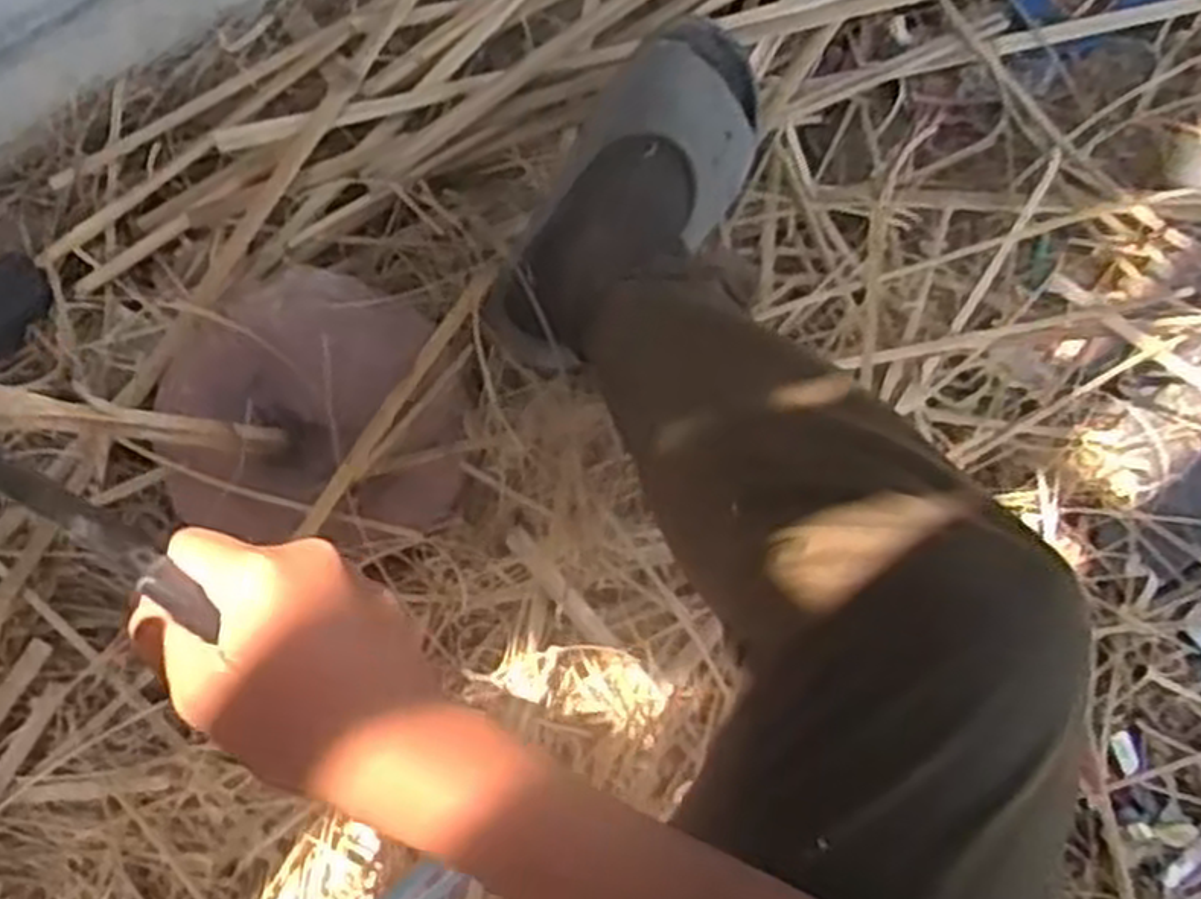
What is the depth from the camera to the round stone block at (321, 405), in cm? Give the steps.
Edge pixels: (155, 405), (463, 405)
True size parallel to the image plane ≈ 20.6 cm
Size in the image = 463 − 155 = 308 px
Focal length ≈ 1180 px
Depth = focal length × true size / size in the image = 1180 × 20.6 / 308 = 78.9 cm
